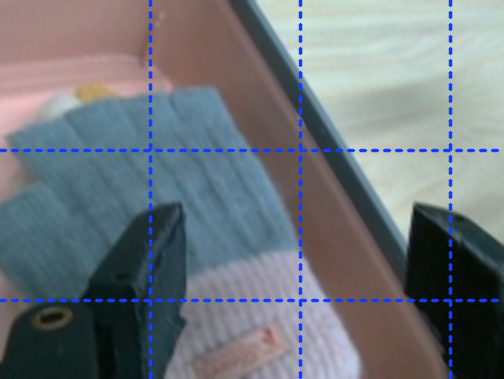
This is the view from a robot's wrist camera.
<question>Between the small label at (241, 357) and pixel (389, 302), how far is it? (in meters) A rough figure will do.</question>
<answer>Approximately 0.08 m</answer>
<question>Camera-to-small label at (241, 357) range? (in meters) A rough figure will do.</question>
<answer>Approximately 0.13 m</answer>
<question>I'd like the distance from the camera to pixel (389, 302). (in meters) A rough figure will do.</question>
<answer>Approximately 0.19 m</answer>
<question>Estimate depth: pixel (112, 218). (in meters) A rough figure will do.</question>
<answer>Approximately 0.16 m</answer>
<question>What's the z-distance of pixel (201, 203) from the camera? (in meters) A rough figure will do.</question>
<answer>Approximately 0.17 m</answer>
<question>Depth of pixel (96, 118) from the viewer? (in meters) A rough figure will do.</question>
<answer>Approximately 0.19 m</answer>
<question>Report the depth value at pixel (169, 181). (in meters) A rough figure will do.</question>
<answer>Approximately 0.17 m</answer>
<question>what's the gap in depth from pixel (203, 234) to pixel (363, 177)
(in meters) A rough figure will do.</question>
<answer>Approximately 0.03 m</answer>
